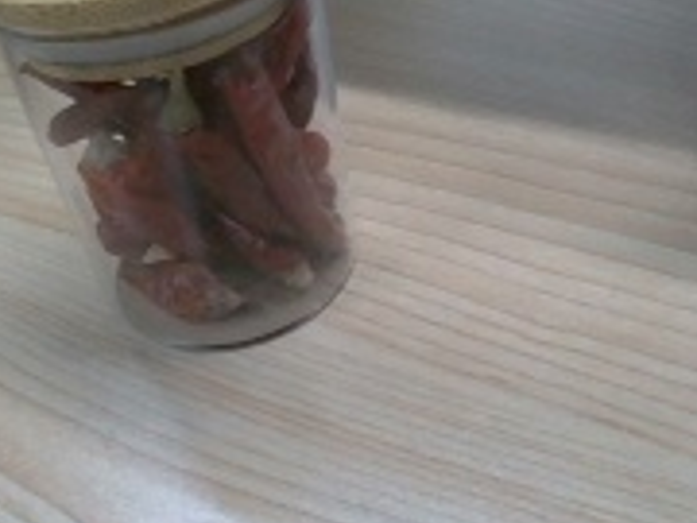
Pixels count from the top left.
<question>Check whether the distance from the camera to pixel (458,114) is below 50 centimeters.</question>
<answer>yes</answer>
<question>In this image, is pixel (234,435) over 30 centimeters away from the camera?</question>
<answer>no</answer>
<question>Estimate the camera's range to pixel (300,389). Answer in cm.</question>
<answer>17.5</answer>
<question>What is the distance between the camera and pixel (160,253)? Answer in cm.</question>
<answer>17.1</answer>
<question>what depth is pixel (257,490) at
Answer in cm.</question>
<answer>15.6</answer>
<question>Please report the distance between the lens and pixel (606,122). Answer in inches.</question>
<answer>9.5</answer>
